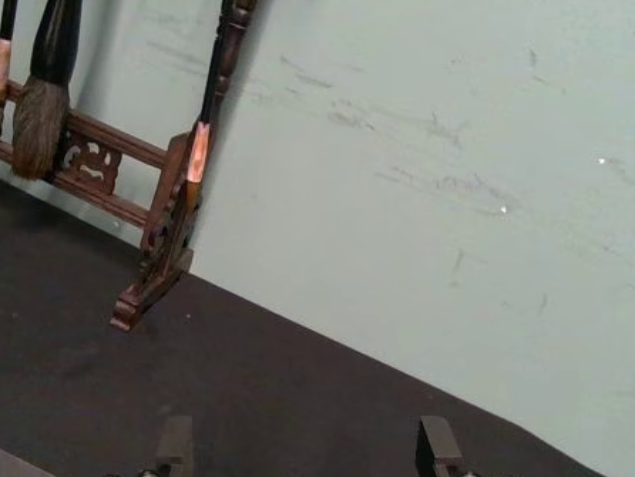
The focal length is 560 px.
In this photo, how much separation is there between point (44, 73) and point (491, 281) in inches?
12.54

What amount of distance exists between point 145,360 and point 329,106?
0.668ft

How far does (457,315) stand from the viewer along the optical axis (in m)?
0.406

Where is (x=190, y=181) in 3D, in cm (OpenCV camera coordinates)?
(-8.0, -3.6, 34.8)

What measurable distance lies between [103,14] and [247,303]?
0.775 feet

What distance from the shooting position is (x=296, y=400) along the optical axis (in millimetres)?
357

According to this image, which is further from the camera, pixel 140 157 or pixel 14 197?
pixel 14 197

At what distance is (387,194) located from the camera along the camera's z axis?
0.389 metres

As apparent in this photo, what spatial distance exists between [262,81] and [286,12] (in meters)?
0.047

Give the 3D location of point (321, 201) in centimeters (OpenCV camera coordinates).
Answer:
(0.2, -2.6, 40.2)

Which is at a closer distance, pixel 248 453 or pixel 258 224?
pixel 248 453

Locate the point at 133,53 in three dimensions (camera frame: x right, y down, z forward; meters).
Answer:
(-0.133, -0.133, 0.399)

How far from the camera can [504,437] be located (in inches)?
15.87

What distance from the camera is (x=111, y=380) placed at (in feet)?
1.022

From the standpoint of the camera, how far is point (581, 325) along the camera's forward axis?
387 mm

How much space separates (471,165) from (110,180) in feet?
0.792

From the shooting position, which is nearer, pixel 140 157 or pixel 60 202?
pixel 140 157

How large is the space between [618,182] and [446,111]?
0.369 feet

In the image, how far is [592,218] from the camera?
14.31 inches

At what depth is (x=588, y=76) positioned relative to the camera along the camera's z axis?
339mm

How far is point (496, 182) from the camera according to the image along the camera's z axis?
37.0 centimetres
